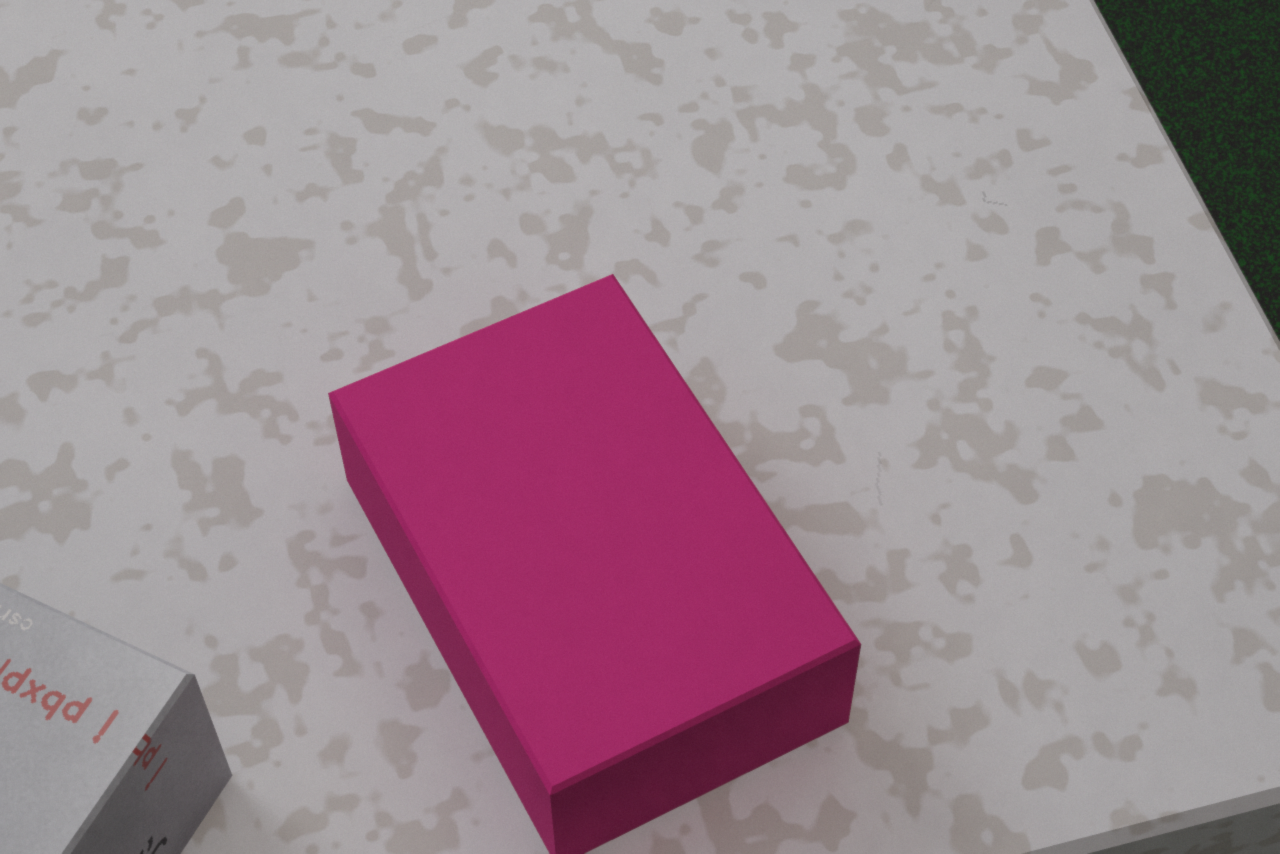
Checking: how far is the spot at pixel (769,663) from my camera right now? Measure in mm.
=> ~326 millimetres
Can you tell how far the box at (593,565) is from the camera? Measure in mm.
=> ~336 millimetres
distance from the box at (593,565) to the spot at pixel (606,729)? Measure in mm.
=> ~28 millimetres
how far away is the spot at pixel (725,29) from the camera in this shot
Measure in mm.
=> ~441 millimetres
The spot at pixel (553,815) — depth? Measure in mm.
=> ~321 millimetres
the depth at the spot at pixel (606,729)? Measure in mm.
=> ~320 millimetres
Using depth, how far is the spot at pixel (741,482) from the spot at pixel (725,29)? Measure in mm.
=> ~132 millimetres
